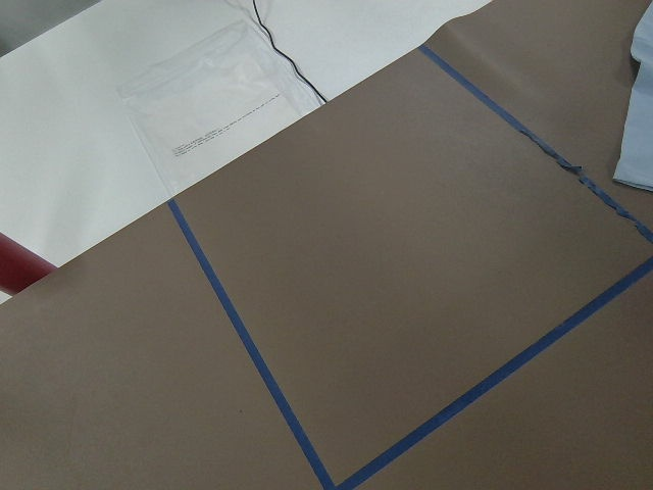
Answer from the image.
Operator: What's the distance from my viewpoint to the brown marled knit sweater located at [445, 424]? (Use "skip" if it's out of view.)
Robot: skip
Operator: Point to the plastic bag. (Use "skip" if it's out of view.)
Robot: [213, 92]
